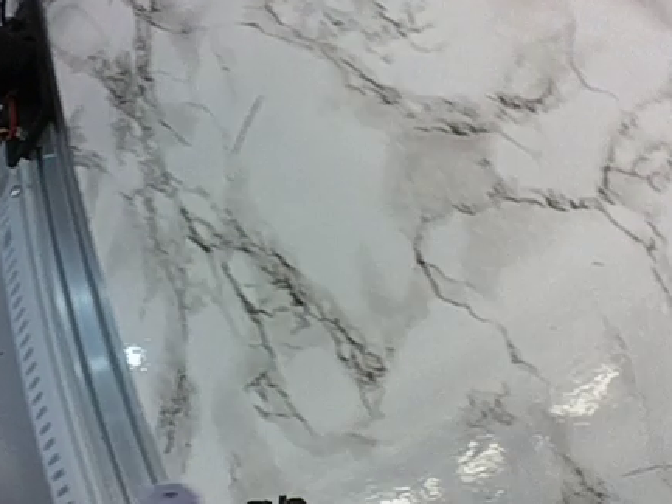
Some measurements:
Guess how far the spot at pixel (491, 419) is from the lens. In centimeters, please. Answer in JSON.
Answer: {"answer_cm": 14.9}
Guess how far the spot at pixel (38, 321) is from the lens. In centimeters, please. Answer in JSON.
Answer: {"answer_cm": 31.3}
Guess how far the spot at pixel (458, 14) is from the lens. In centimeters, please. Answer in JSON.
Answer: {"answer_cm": 17.3}
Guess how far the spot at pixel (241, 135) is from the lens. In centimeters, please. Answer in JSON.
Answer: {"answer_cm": 22.5}
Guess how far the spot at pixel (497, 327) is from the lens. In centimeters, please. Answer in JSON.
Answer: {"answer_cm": 15.3}
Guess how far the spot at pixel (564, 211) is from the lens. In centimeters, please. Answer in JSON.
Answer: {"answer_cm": 14.6}
